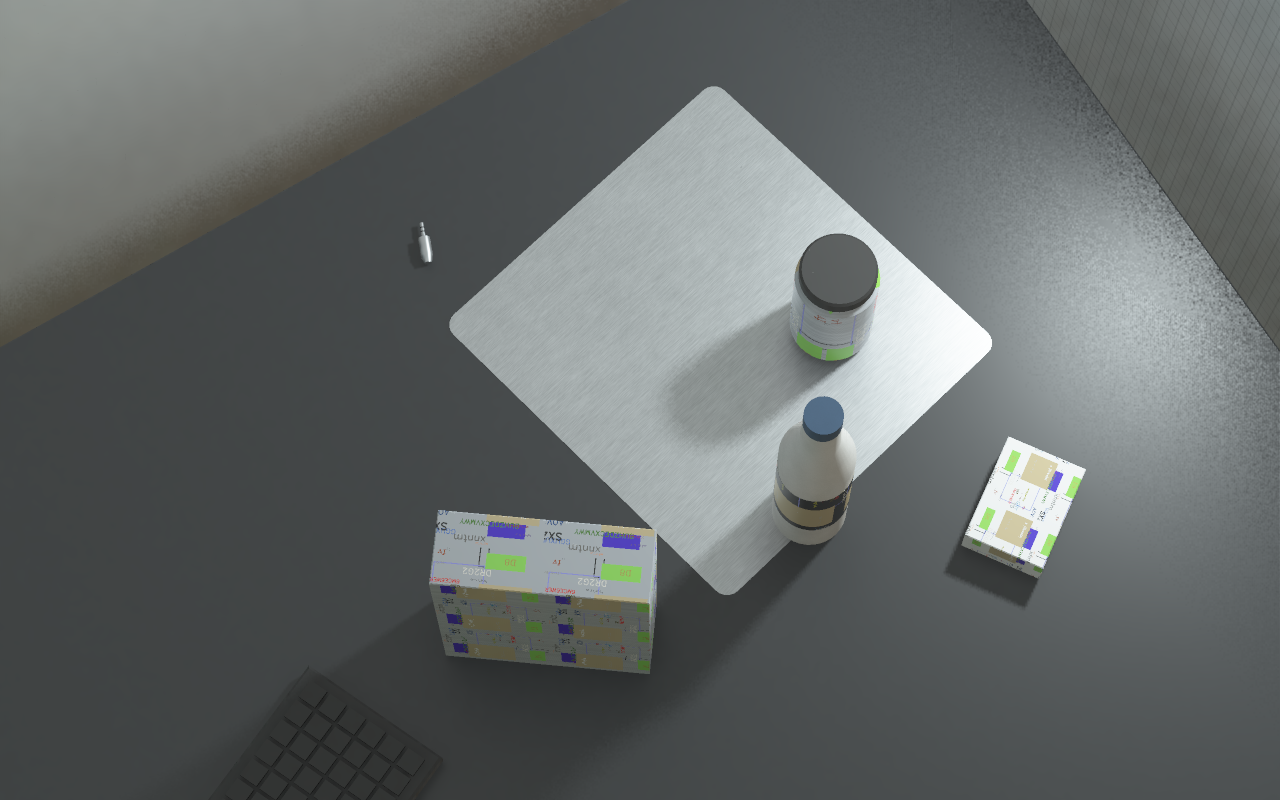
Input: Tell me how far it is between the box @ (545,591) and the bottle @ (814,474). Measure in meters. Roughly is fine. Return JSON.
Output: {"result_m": 0.2}
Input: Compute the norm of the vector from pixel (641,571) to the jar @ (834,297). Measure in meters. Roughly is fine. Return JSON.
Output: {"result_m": 0.3}
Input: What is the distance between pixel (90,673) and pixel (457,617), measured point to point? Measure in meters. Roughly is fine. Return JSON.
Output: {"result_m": 0.3}
